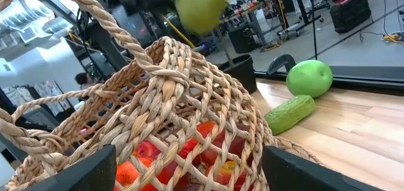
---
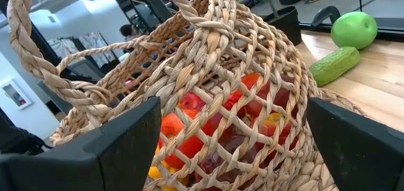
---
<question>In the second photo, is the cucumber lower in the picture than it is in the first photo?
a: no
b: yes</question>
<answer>a</answer>
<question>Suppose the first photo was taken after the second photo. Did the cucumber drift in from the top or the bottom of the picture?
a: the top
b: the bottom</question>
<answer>a</answer>
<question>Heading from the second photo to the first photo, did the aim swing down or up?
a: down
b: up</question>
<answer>b</answer>
